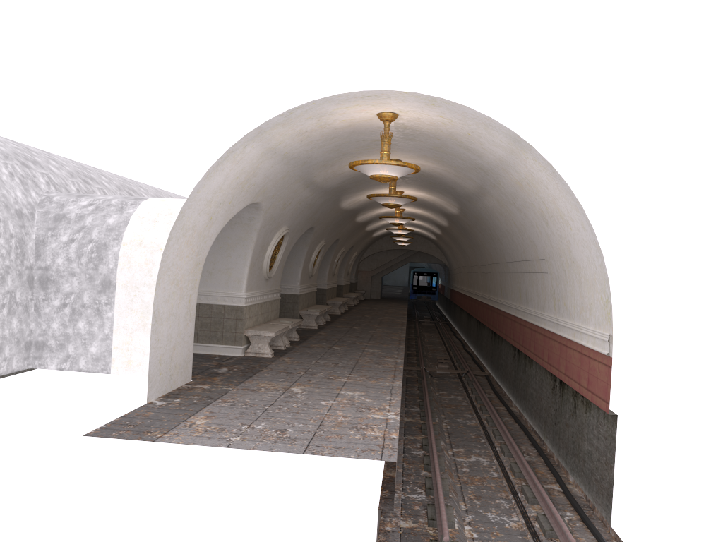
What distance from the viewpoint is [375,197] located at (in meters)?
12.1

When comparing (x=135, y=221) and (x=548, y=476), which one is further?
(x=135, y=221)

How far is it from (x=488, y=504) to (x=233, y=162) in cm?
559

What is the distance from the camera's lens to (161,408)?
7597mm

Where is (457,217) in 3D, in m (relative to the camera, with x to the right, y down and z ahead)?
(2.77, -1.55, 17.99)

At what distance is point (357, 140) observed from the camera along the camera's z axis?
10.3 metres

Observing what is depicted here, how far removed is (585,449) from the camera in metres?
8.55

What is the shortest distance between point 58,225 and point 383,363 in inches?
248

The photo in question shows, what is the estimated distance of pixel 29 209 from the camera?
9.88 meters

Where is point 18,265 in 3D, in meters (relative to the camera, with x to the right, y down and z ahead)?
(-5.08, -0.09, 9.26)

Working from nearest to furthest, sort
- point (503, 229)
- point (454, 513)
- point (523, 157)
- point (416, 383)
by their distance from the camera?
1. point (454, 513)
2. point (523, 157)
3. point (503, 229)
4. point (416, 383)

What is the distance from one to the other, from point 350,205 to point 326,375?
8.08 m

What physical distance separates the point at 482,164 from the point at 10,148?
317 inches

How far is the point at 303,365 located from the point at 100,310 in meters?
3.69

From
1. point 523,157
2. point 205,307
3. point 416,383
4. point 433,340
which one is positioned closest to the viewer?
point 523,157

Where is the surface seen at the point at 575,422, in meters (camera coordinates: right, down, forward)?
(3.12, 2.20, 9.11)

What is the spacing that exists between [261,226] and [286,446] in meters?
6.18

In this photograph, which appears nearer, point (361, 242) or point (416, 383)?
point (416, 383)

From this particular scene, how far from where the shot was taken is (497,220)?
13.2 metres

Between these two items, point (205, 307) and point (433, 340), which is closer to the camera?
point (205, 307)

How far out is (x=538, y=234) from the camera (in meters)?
10.3

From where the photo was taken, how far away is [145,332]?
9507 mm

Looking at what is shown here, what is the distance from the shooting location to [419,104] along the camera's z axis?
806 cm
